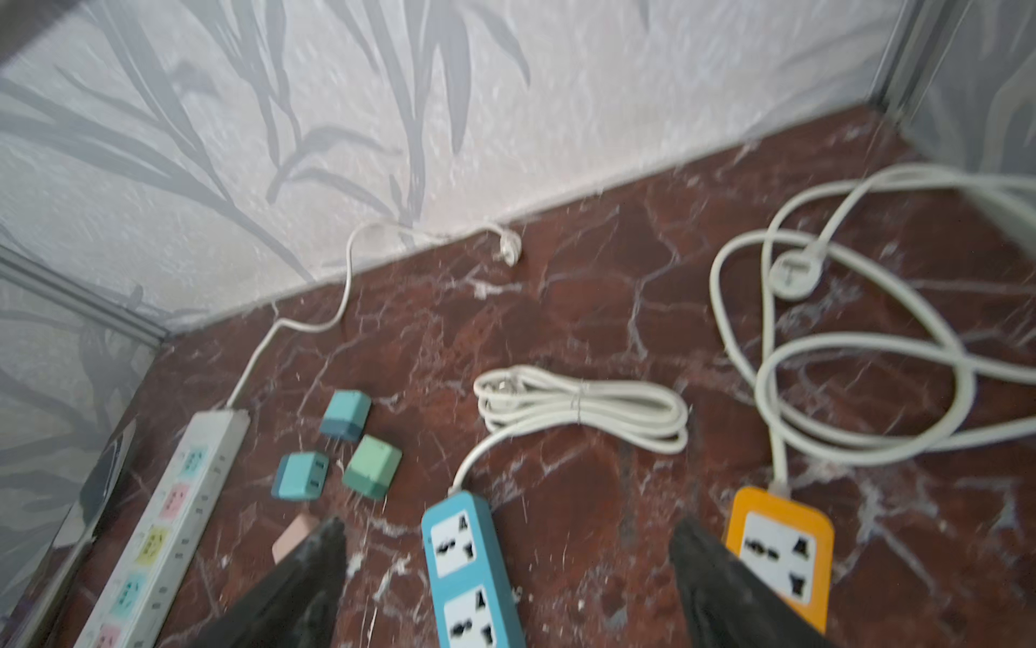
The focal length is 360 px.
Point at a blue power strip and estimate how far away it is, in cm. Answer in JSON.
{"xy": [476, 613], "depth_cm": 25.5}
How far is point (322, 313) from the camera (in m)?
0.555
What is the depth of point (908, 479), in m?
0.230
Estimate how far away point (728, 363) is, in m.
0.304
